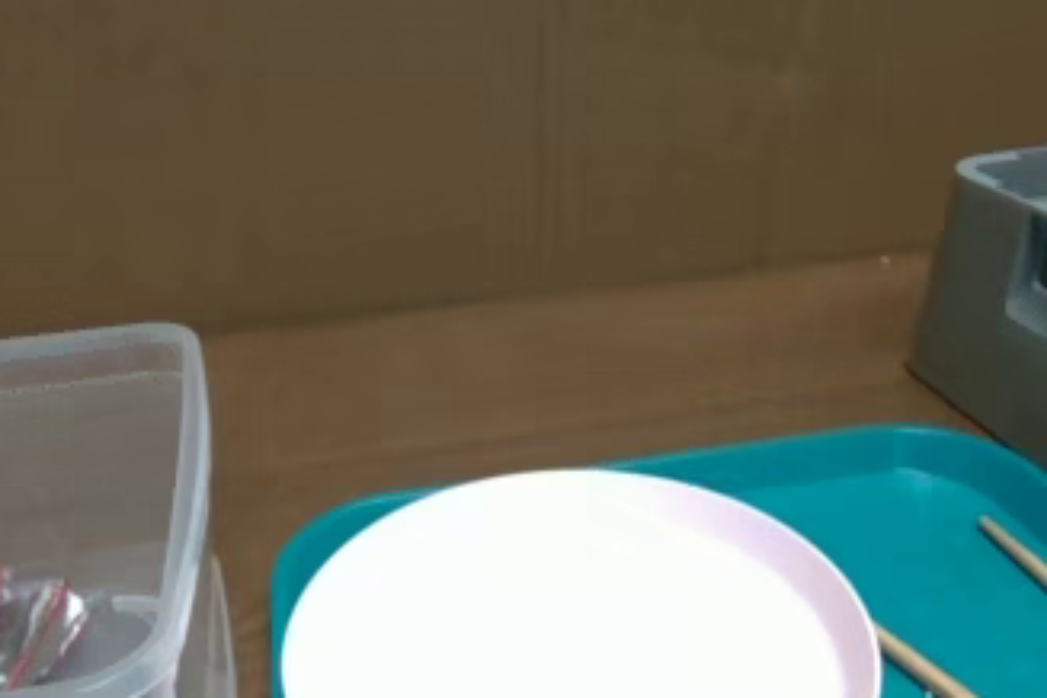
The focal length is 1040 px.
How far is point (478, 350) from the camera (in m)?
0.57
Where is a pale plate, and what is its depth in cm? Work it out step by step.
Location: (581, 667)
Endpoints: (283, 678), (878, 678)
Apparent size = 878 − 283 = 595 px
True size ≈ 17.9 cm
Distance from the camera = focal length × true size / apparent size = 1040 × 17.9 / 595 = 31.3 cm
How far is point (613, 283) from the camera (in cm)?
63.7
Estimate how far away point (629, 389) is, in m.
0.52
